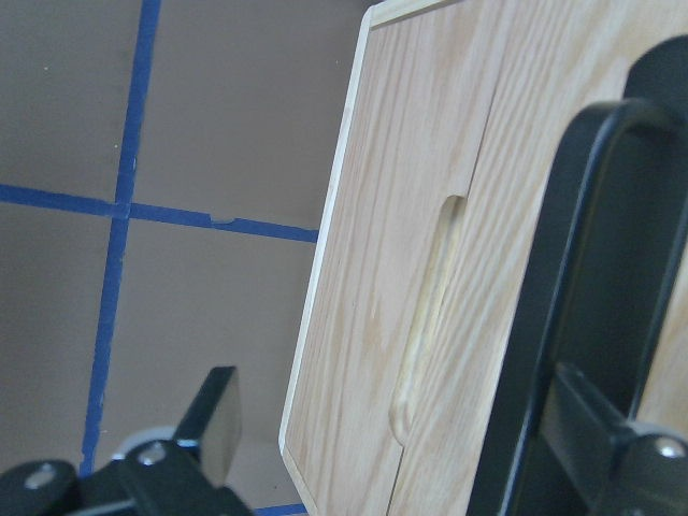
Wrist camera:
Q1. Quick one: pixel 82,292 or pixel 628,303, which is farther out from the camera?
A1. Pixel 82,292 is farther.

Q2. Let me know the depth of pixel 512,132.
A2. Its depth is about 19.9 centimetres.

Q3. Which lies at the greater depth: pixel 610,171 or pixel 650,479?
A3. Pixel 610,171, it's more distant.

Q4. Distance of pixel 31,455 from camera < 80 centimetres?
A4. Yes.

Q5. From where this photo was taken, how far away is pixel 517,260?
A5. The depth is 18.9 centimetres.

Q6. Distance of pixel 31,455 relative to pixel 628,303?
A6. I'd say 36.8 centimetres.

